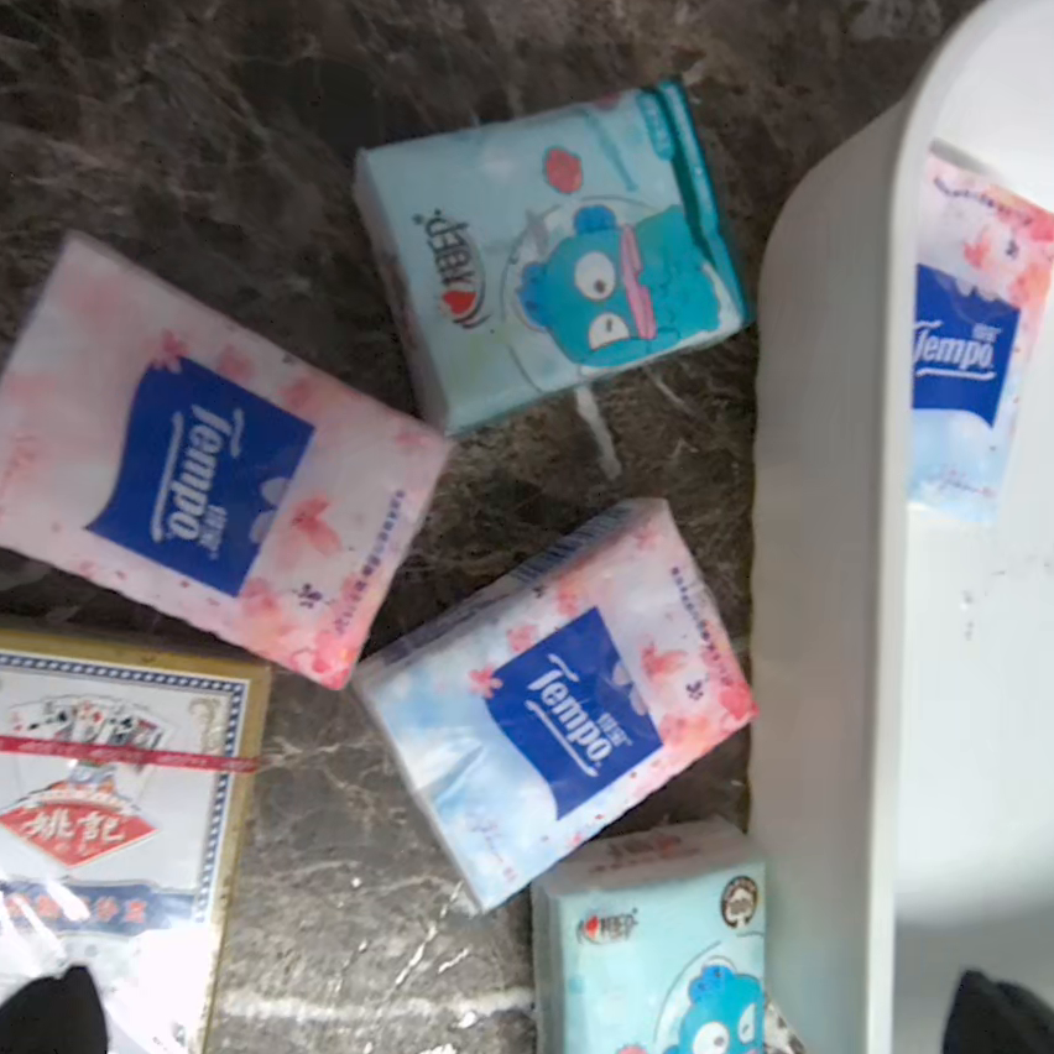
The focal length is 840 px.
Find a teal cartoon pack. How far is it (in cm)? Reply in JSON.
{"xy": [552, 254], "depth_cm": 16.5}
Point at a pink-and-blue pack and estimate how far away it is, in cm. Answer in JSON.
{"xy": [568, 687], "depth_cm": 17.2}
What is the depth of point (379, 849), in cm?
19.1
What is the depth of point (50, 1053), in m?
0.081
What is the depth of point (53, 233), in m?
0.163
